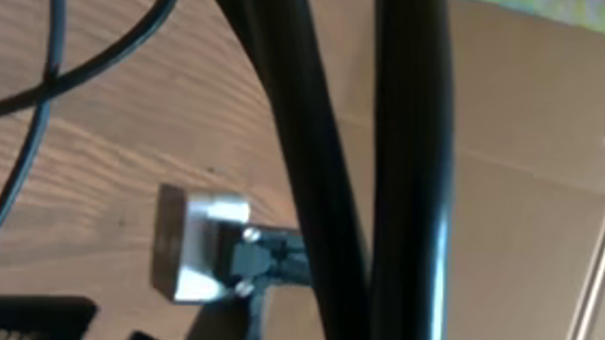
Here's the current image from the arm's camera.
checking depth order, the spot at 487,185 or the spot at 415,297 nearer the camera?
The spot at 415,297

Given 240 centimetres, is the spot at 292,219 nearer the camera than that? Yes or no?
Yes

Can you measure the spot at 33,74 to the spot at 487,185? [cm] Round it. Say it as you would aloud.
Seventy centimetres

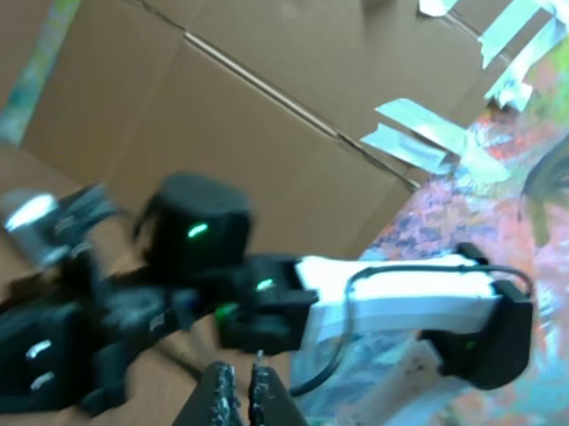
checking depth order, the spot at 435,297 or the spot at 22,49 nearer the camera?
The spot at 435,297

Given 46 centimetres, is the spot at 447,248 nearer the camera than that? Yes or no?
No

Can you measure the spot at 22,49 to the spot at 103,59? [cm] Round it. Say it as you would aloud.
Sixteen centimetres

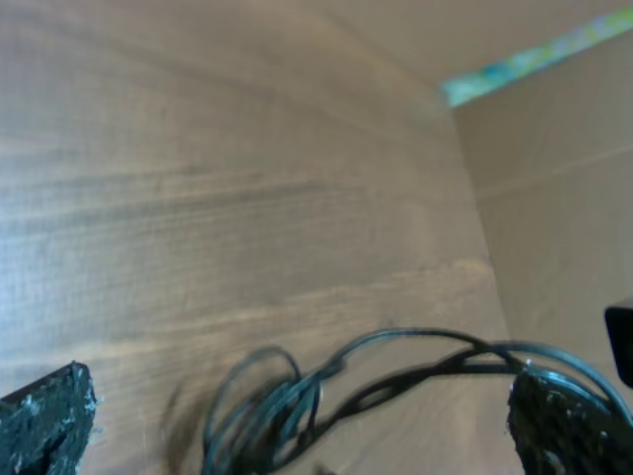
checking depth order, the spot at 38,358 or the spot at 157,144 nearer the camera?
The spot at 38,358

Given 60 centimetres, is the spot at 245,429 nearer the camera than that? Yes or no?
Yes

Can you measure the spot at 289,316 to the spot at 157,144? [cm] Round it. Say it as you would aloud.
Nineteen centimetres

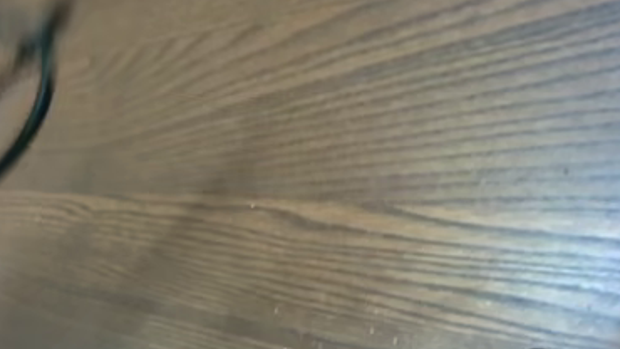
Given 70 centimetres, is the spot at 337,222 nearer the camera than that? Yes or no?
Yes

Can you measure the spot at 470,113 to the spot at 583,7? [cm] Round it. Say it as you would aloud.
Seven centimetres

